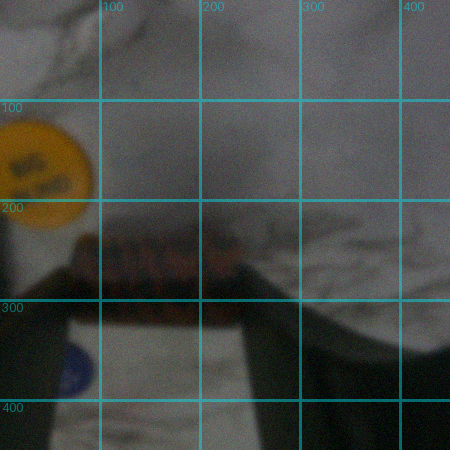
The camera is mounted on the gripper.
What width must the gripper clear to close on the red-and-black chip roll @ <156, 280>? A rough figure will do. approximately 4 centimetres
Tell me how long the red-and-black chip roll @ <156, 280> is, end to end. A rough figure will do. approximately 6 centimetres
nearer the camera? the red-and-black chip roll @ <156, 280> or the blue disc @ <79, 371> the red-and-black chip roll
